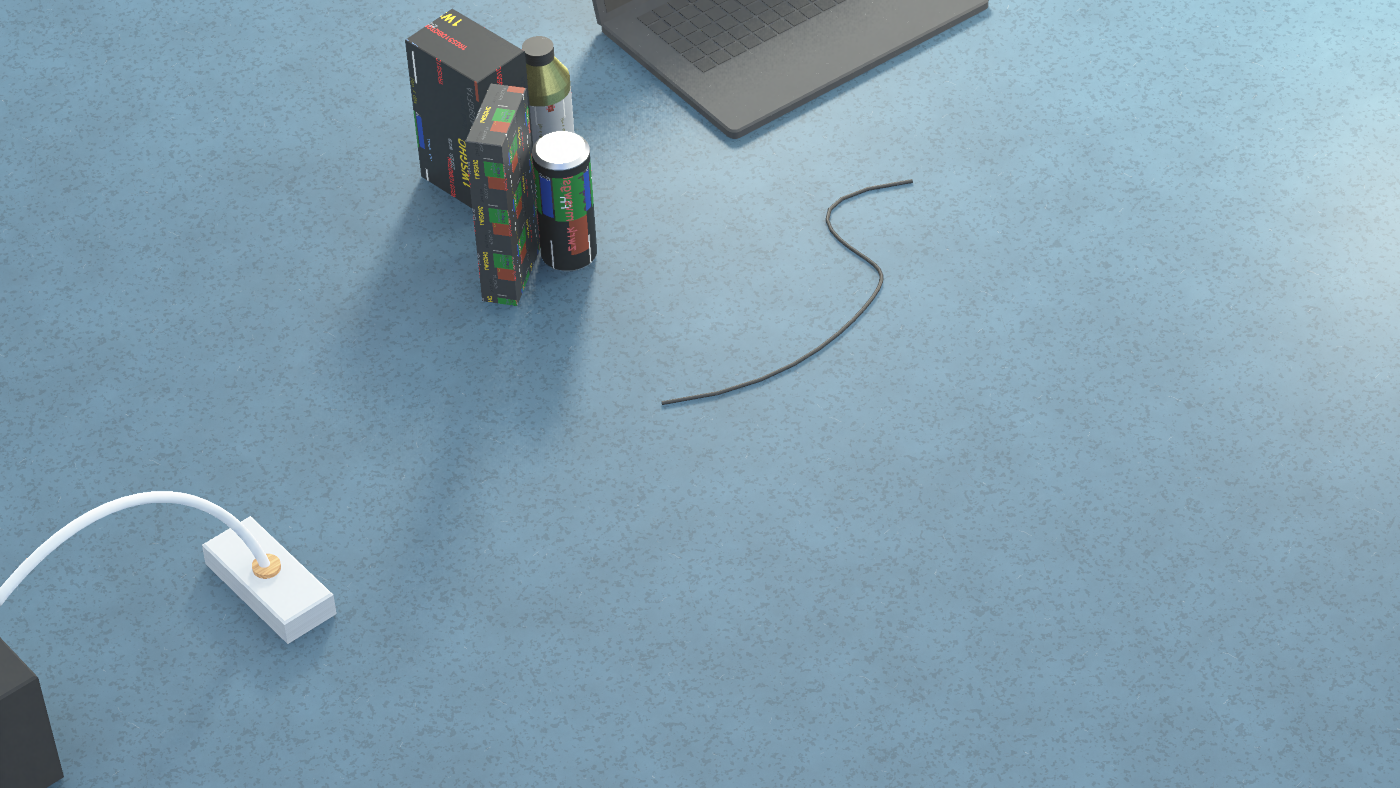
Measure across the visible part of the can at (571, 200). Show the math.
Physical size ≈ 5.2 cm
Endpoints: (536, 203), (592, 199)
Apparent size = sqrt((592 - 536)^2 + (203 - 199)^2) = 56 px
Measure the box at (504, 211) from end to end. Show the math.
Physical size ≈ 21.3 cm
Endpoints: (492, 84), (513, 305)
Apparent size = sqrt((513 - 492)^2 + (305 - 84)^2) = 222 px
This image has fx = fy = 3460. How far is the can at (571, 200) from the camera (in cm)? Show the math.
Distance from the camera = focal length * physical size / apparent size = 3460 * 5.2 / 56 = 321.3 cm
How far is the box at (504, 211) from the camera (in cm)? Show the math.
Distance from the camera = focal length * physical size / apparent size = 3460 * 21.3 / 222 = 332.0 cm
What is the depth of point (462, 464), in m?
3.063
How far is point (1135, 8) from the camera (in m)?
3.485
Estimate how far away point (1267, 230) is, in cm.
324.4
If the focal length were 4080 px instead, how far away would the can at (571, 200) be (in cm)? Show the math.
Distance from the camera = focal length * physical size / apparent size = 4080 * 5.2 / 56 = 378.9 cm
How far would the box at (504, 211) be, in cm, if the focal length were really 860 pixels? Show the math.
Distance from the camera = focal length * physical size / apparent size = 860 * 21.3 / 222 = 82.5 cm
